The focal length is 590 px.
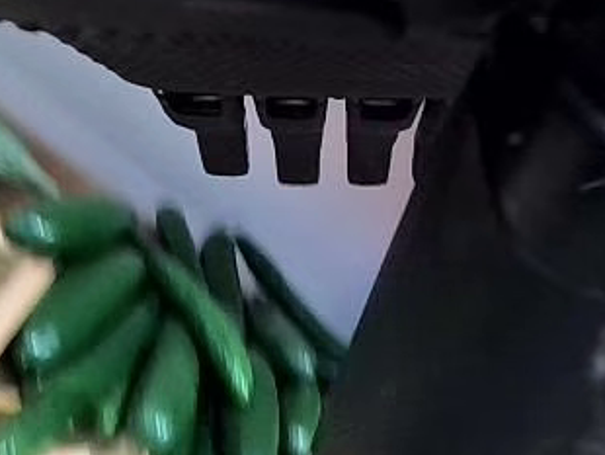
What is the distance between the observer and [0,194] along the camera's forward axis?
1.507ft

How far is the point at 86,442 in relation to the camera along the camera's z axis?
361 mm

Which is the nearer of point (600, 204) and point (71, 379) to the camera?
point (600, 204)

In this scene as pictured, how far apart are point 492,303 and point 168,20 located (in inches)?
1.68

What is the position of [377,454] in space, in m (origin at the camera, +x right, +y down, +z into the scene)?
(0.009, 0.026, 0.067)

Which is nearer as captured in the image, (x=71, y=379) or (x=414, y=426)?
(x=414, y=426)

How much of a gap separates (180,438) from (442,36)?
338 millimetres

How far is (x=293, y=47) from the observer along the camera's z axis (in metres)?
0.067

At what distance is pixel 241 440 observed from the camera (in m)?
0.400

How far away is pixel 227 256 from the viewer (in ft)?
1.896

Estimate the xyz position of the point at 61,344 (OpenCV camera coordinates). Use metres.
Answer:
(-0.139, 0.069, 0.354)

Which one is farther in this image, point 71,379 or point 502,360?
point 71,379

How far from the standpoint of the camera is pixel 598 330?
5.1cm

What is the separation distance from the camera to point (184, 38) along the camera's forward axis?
0.223 ft

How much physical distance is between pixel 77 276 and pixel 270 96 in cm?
35.4

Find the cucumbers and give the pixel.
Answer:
(180,360)

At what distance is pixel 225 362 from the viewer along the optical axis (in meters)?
0.428

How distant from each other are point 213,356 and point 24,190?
0.191 m
